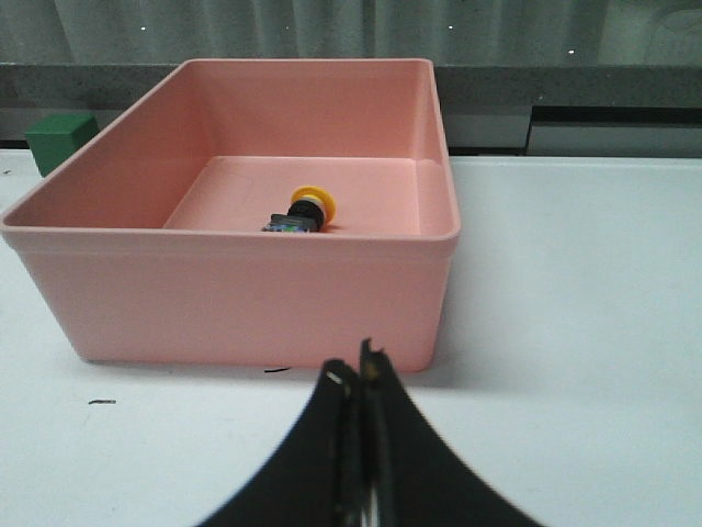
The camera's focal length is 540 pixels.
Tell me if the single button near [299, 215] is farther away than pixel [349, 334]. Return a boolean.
true
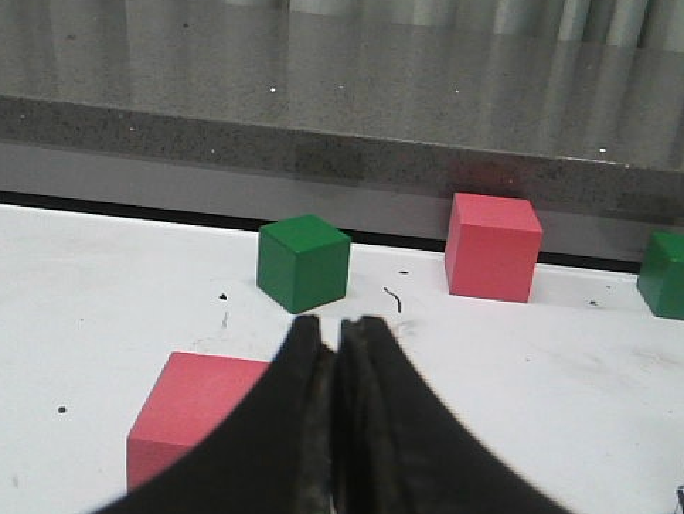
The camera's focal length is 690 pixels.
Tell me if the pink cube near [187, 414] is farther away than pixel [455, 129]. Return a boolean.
false
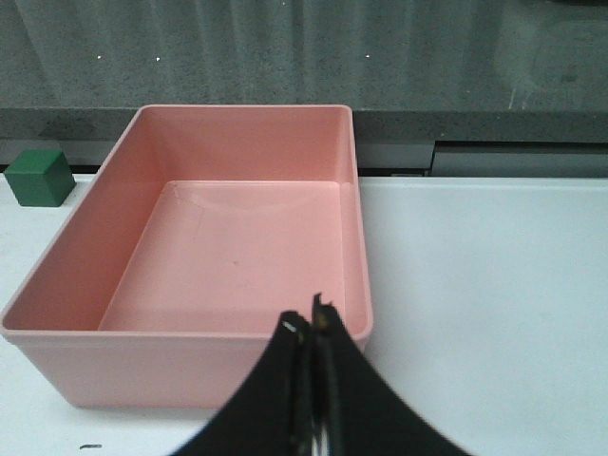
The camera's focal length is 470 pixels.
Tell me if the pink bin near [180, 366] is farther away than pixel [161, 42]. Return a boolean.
false
